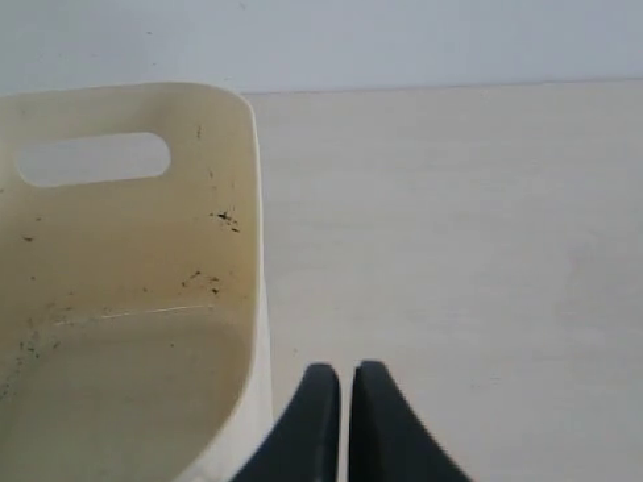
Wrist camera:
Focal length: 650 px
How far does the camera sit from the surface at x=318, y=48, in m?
0.632 meters
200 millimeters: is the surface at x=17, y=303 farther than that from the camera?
Yes
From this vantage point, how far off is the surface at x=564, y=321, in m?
0.372 meters
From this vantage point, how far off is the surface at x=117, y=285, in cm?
38.0 centimeters
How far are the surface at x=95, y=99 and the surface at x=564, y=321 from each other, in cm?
28.3 centimeters
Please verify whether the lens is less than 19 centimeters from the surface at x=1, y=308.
No
